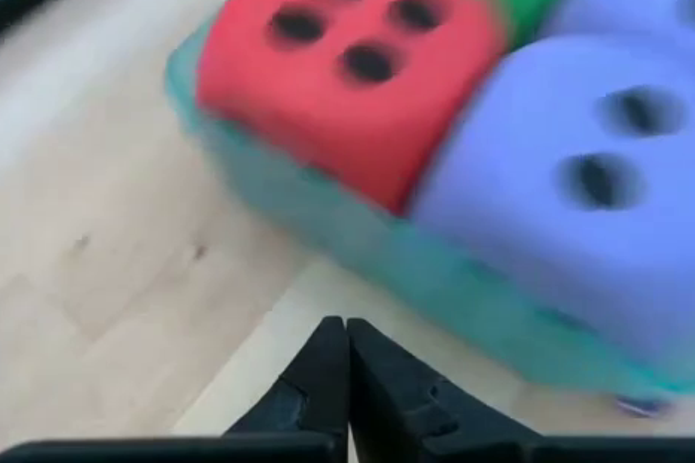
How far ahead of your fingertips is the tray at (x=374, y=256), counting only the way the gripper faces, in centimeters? 6.1cm
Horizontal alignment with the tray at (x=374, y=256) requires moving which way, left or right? Right
